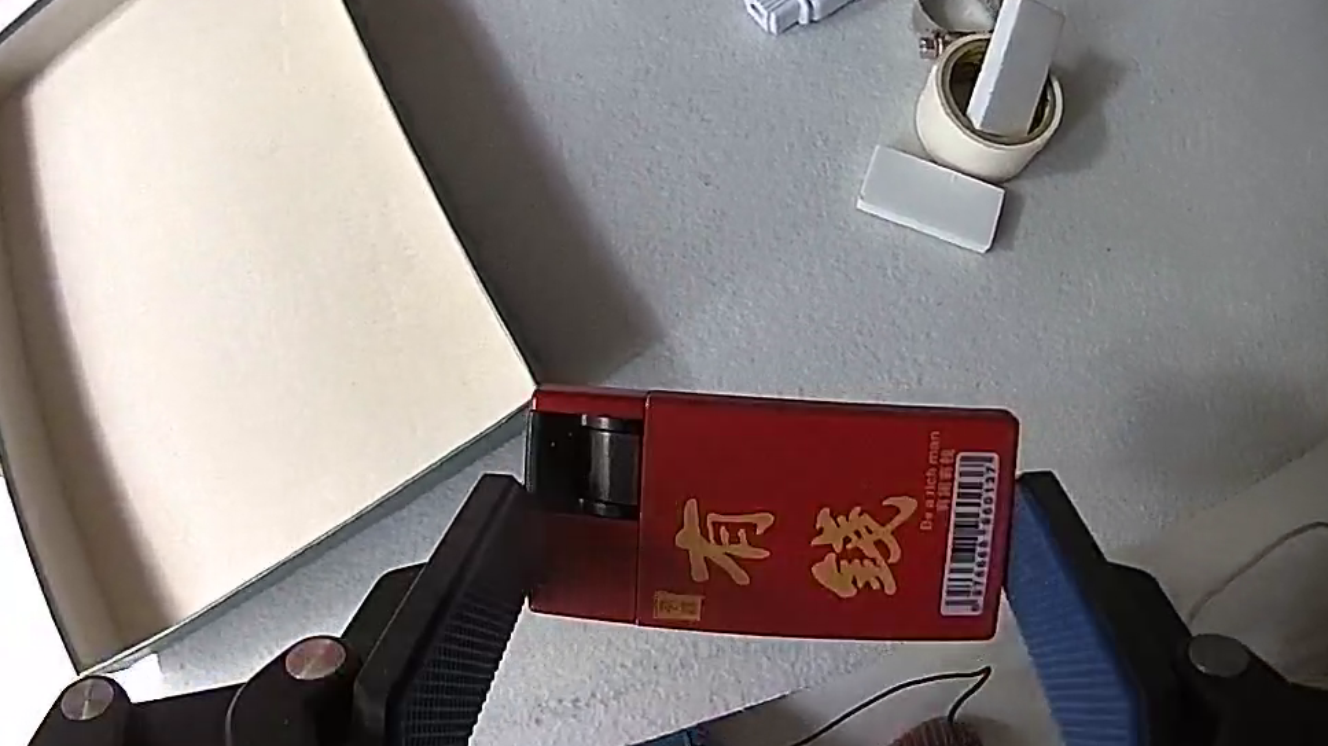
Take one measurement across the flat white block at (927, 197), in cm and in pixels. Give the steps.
Actual span ≈ 5.1 cm
Edges: (864, 174), (998, 224)
Span in pixels = √((998 - 864)² + (224 - 174)²) = 143 px
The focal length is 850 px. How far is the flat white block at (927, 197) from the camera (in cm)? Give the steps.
Distance = focal length · actual span / span in pixels = 850 · 5.1 / 143 = 30.3 cm
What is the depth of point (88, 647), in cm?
21.1
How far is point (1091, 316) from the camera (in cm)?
29.1
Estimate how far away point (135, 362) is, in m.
0.26
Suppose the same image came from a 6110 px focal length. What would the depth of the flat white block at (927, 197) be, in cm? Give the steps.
Distance = focal length · actual span / span in pixels = 6110 · 5.1 / 143 = 217.9 cm
